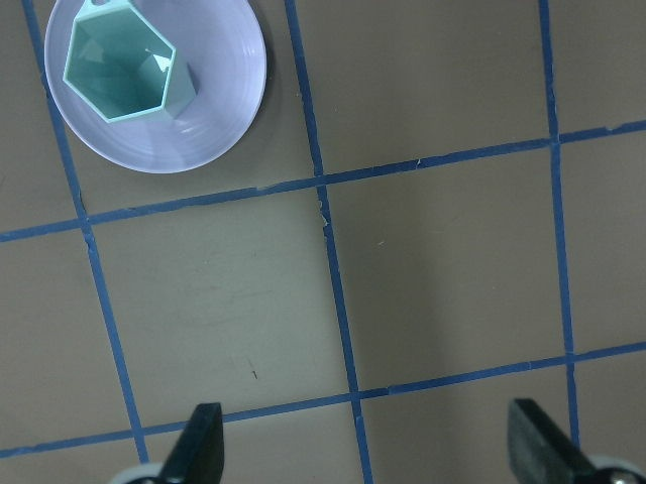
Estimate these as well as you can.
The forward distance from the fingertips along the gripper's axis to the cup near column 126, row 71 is 0.297 m.
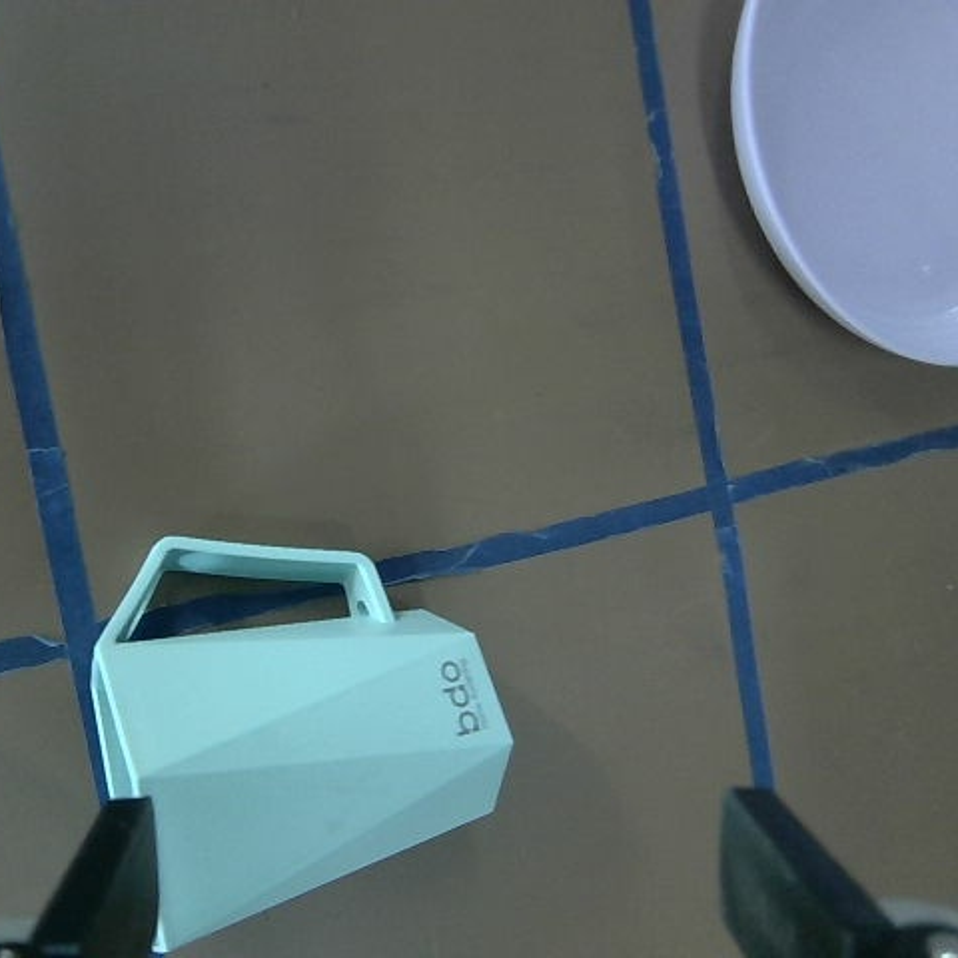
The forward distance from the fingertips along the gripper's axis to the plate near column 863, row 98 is 0.239 m.
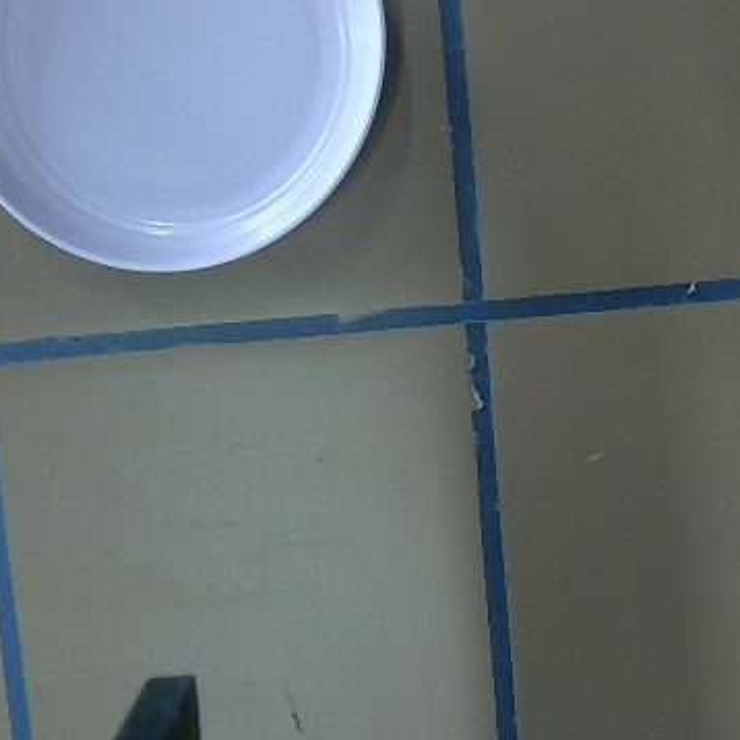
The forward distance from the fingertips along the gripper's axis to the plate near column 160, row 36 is 0.302 m.
